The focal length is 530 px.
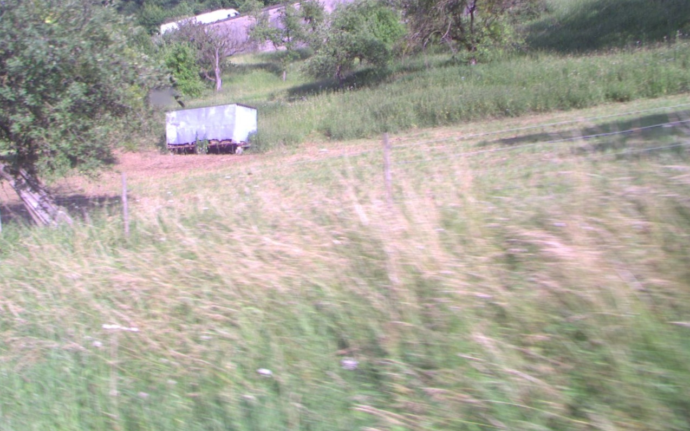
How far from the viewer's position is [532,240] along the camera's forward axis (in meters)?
3.94

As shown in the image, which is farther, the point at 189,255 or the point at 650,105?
the point at 650,105

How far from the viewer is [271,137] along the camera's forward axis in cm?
2793

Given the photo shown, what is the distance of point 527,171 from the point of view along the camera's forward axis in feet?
35.9

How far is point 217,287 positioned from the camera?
4.66 metres

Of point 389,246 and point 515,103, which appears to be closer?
point 389,246

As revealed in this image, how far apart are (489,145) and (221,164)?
1324cm

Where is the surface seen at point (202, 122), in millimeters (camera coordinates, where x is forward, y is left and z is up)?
(28250, 7799, 4907)

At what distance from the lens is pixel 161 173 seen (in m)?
23.6

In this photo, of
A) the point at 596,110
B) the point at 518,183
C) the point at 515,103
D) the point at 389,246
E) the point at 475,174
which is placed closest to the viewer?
the point at 389,246

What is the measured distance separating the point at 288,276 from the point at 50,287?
2904mm

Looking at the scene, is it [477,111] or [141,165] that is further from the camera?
[141,165]

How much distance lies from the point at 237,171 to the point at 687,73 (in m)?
17.6

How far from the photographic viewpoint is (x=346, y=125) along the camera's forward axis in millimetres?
27371

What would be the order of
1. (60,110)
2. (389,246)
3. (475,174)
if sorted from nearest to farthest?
1. (389,246)
2. (60,110)
3. (475,174)

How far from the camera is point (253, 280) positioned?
467 cm

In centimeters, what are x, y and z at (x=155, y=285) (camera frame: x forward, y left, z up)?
(487, 179, -64)

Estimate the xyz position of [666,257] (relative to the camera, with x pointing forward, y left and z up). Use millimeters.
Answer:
(4007, -2248, -281)

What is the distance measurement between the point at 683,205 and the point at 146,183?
1948cm

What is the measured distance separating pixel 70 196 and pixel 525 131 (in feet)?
56.4

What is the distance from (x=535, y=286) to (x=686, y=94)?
2097cm

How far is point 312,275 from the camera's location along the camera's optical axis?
422cm

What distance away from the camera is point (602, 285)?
3.56 metres
